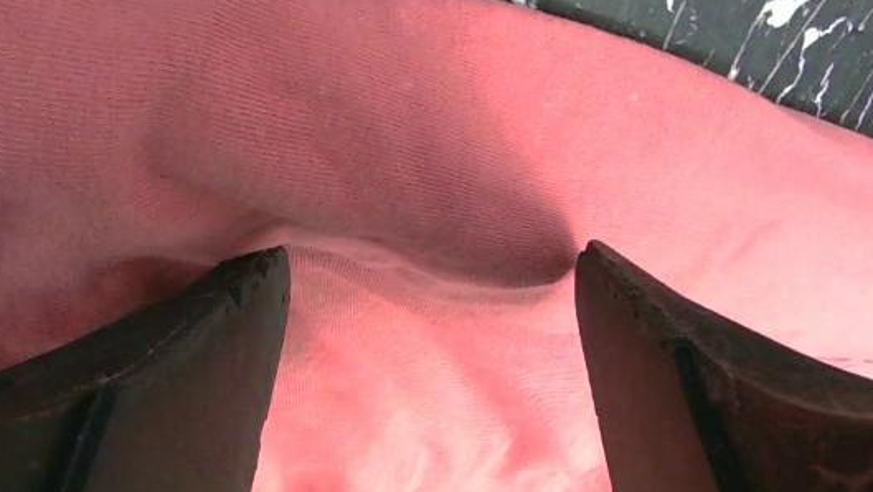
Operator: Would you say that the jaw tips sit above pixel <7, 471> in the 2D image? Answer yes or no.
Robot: yes
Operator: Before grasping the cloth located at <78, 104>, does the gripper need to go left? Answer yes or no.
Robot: yes
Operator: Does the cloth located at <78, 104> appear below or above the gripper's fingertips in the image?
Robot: above
